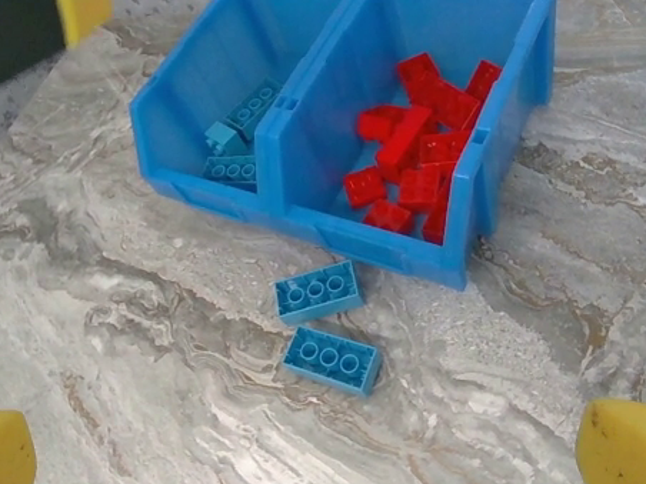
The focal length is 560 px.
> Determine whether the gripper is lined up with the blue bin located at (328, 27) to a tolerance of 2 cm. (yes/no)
No.
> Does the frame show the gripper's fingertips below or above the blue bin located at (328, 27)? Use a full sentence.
The gripper's fingertips appear below the blue bin located at (328, 27) in the frame.
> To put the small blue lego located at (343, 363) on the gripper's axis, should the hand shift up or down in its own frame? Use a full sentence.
For pointing at the small blue lego located at (343, 363), the required vertical shift in the gripper's own frame is down.
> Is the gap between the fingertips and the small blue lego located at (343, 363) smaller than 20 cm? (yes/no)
No.
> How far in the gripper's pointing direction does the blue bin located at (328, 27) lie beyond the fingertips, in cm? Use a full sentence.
The along-axis distance from the fingertips to the blue bin located at (328, 27) works out to 40.5 cm.
